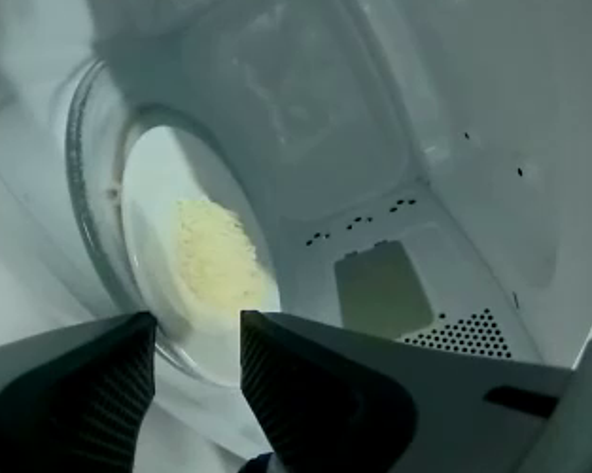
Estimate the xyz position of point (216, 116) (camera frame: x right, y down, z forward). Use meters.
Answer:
(-0.077, -0.123, 0.267)

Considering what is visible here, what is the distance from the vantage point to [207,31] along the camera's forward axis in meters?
0.227

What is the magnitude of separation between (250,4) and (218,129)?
0.131 metres

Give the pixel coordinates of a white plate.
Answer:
[154, 184]

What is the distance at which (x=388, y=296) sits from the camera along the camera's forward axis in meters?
0.256

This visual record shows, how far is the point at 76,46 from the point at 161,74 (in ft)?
0.312

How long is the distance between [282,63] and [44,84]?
228 mm

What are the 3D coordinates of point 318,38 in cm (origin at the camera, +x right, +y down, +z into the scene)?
(3.3, -18.9, 24.6)

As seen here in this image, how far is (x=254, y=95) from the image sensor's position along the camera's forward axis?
270 mm

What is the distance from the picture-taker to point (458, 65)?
17.2cm

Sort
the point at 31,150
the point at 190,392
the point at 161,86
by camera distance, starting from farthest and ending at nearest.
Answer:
the point at 161,86, the point at 190,392, the point at 31,150

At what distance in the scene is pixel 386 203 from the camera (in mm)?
334

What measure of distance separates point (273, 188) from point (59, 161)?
254 mm

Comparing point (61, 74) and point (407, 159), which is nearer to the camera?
point (61, 74)

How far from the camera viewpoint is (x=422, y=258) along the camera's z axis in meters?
0.268

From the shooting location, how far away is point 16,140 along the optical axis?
0.226ft

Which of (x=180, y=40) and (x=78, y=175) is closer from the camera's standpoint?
(x=78, y=175)

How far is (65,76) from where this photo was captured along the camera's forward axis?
9.4 cm
